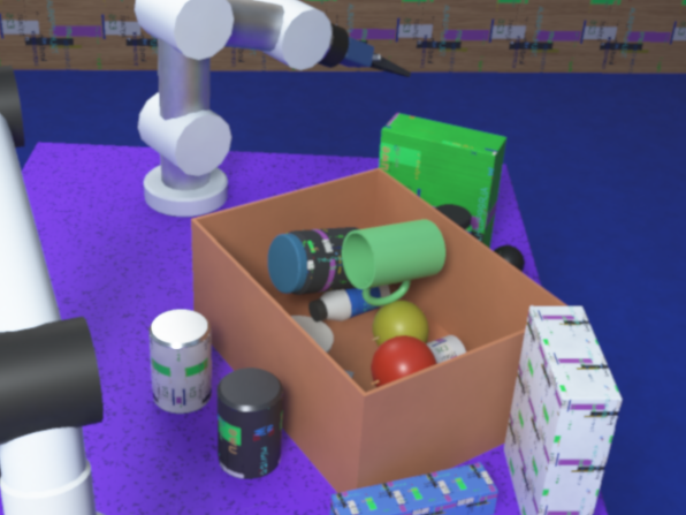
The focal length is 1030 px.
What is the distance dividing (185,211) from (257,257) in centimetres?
27.4

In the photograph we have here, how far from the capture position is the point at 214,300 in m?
1.337

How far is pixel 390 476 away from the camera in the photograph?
1156mm

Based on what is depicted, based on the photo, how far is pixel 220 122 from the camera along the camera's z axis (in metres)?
1.613

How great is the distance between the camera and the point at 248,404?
1128 millimetres

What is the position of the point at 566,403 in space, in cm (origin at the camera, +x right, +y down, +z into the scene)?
(21.9, 14.3, 100.9)

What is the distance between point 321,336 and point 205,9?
51.1 cm

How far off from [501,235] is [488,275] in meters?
0.357

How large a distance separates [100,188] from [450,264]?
0.662m

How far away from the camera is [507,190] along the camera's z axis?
1.792 meters

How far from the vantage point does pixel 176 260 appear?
1.553 meters

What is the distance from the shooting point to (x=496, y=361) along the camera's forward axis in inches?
45.77

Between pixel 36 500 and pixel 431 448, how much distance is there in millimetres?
562

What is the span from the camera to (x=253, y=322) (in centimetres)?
124.8

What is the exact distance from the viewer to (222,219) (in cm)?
135.6

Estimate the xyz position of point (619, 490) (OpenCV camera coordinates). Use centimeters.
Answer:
(60.6, 50.8, 226.5)

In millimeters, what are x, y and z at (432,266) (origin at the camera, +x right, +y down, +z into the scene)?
(116, 12, 1329)

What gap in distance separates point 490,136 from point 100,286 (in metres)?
0.608
